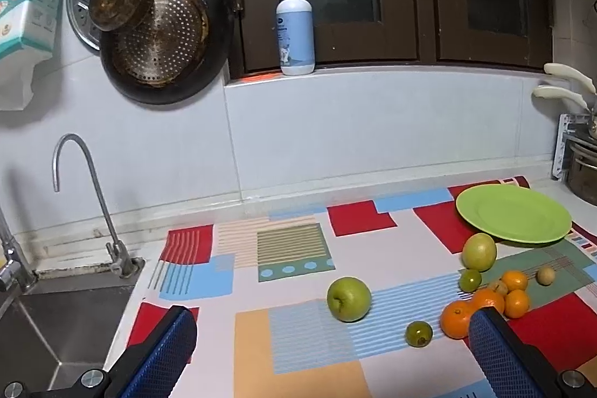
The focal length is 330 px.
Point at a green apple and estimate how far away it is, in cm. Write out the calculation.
Pixel: (349, 299)
Endpoints: (326, 299), (370, 299)
Span in the image = 370 - 326 = 44 px
Actual span ≈ 4.8 cm
Distance = focal length · actual span / span in the image = 330 · 4.8 / 44 = 36.0 cm
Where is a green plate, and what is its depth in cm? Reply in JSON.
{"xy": [508, 211], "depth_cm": 54.8}
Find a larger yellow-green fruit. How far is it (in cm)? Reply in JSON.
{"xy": [478, 251], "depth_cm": 40.2}
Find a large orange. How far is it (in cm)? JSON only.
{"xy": [457, 314], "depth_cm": 30.9}
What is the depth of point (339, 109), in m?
0.547
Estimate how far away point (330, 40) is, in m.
0.551
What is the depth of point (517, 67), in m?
0.638
